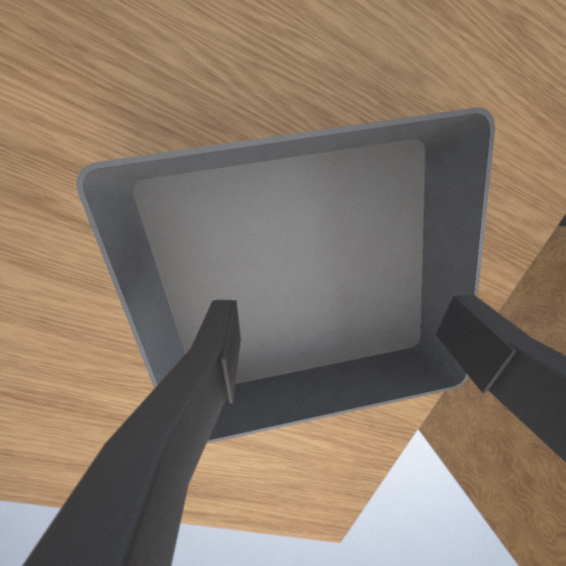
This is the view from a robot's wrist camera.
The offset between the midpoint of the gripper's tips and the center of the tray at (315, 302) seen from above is 7mm.
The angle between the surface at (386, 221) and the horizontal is 0°.
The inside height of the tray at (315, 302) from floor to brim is 50mm.
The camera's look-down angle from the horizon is 71°.
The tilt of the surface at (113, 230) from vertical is 0°.
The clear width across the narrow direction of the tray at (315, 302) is 167mm.
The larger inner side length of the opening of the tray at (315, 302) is 199mm.
